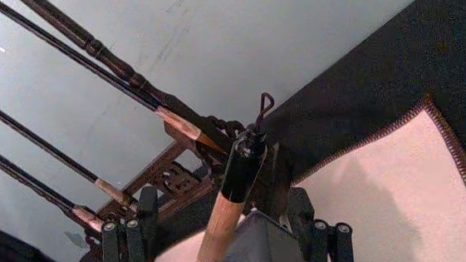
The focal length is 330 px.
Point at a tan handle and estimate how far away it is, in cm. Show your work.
Position in the image: (220, 229)
Edge pixels: (207, 228), (233, 236)
Span in the image = √((233 − 207)² + (236 − 228)²) = 27 px
Physical span ≈ 1.2 cm
Depth = focal length × physical span ÷ span in the image = 330 × 1.2 ÷ 27 = 14.7 cm
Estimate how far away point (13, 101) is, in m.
0.570
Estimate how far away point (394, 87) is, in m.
0.258
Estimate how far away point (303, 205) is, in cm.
15.0
